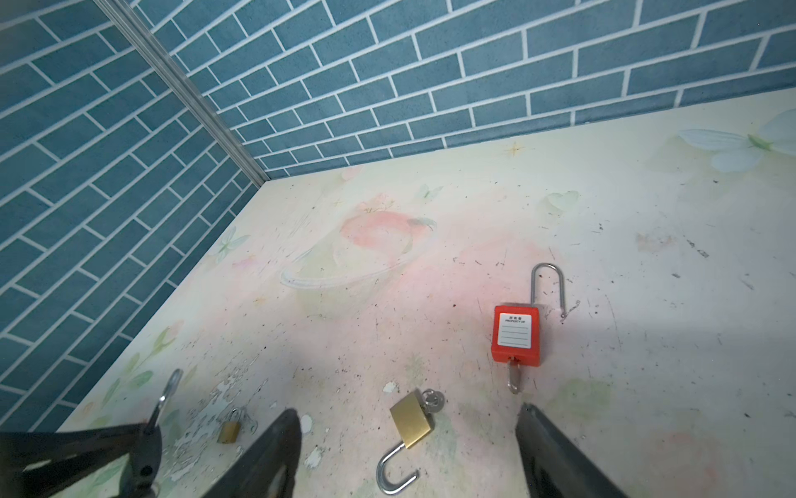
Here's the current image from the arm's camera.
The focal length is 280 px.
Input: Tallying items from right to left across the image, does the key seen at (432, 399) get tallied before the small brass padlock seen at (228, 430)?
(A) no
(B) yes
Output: B
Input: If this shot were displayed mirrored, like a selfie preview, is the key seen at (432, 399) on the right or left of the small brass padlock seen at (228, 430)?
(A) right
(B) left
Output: B
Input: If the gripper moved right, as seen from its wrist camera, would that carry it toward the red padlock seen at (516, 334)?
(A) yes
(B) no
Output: A
